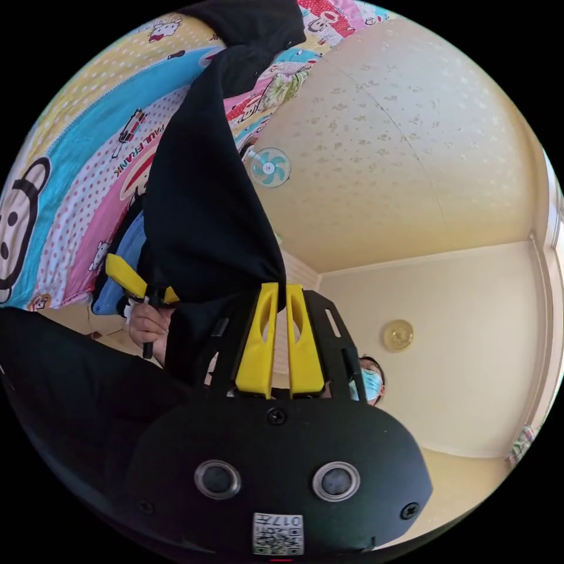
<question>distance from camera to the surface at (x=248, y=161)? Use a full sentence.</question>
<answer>Looking through the camera, the surface at (x=248, y=161) is about 146.5 cm away.</answer>
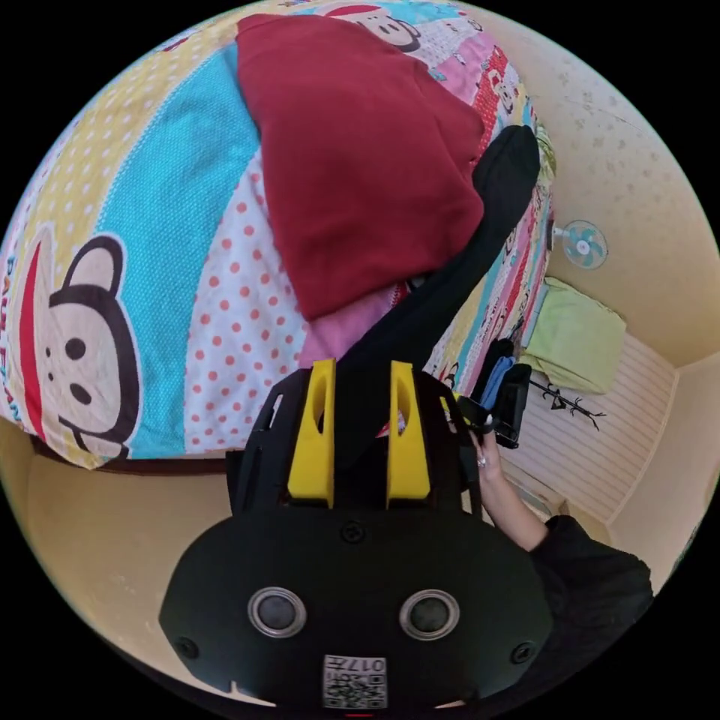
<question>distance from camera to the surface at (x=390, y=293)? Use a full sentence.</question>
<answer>Looking through the camera, the surface at (x=390, y=293) is about 30.8 cm away.</answer>
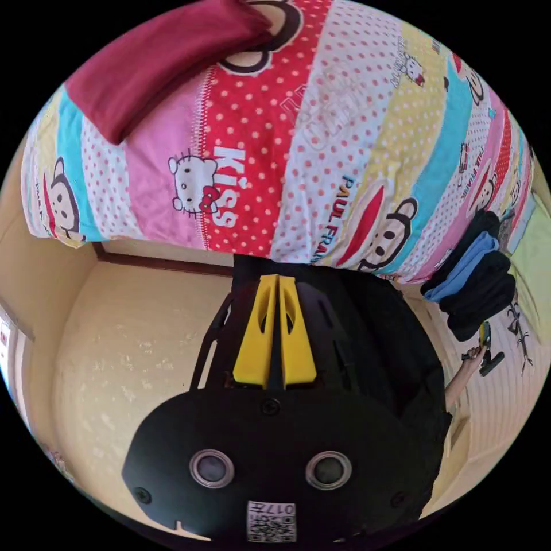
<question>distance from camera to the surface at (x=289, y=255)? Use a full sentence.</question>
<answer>Looking through the camera, the surface at (x=289, y=255) is about 36.0 cm away.</answer>
